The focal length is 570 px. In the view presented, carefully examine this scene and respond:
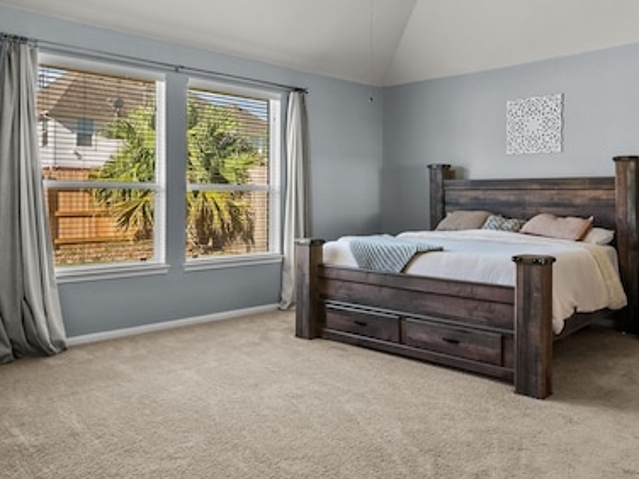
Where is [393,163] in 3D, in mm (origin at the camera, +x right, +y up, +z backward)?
(865, 905, -6666)

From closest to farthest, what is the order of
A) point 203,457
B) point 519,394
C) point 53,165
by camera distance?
point 203,457
point 519,394
point 53,165

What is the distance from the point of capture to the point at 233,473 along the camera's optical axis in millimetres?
2321

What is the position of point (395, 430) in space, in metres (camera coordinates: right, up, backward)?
(0.35, -0.89, -2.75)

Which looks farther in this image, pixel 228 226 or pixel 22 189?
pixel 228 226

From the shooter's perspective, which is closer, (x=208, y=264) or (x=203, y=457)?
(x=203, y=457)

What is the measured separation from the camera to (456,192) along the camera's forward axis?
234 inches

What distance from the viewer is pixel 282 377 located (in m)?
3.52

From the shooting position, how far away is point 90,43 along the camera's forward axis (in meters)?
4.21

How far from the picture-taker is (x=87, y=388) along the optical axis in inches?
130

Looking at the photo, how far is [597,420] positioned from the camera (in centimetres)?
292

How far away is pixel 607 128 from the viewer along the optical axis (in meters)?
5.04

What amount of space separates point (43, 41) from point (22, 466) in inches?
117

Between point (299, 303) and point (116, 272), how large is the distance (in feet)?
4.84

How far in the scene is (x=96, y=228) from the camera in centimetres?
447

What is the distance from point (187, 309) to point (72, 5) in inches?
103

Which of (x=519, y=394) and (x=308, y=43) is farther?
(x=308, y=43)

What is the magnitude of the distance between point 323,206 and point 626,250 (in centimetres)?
286

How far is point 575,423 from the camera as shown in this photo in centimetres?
287

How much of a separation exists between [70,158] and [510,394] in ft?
11.4

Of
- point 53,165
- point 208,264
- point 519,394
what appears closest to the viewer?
point 519,394

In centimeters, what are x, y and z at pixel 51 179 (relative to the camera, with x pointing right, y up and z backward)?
(-202, 46, -417)

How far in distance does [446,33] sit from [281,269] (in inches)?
115
